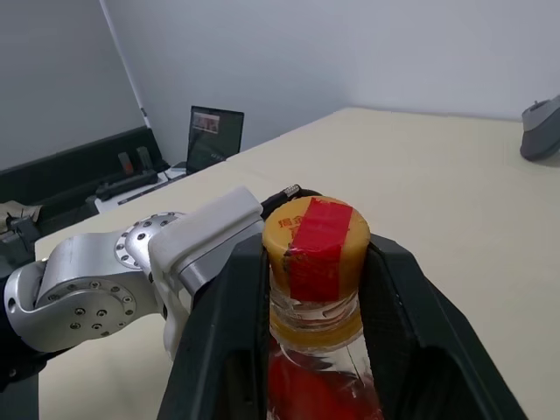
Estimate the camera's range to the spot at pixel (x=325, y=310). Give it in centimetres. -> 9.0 cm
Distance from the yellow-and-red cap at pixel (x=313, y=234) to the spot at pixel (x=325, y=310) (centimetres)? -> 2.1 cm
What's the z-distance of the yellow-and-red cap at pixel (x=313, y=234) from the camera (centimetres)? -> 8.5 cm
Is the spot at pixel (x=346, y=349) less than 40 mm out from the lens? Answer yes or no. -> no
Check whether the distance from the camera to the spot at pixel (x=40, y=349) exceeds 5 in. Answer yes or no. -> yes
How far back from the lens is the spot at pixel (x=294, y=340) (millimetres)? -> 99 mm
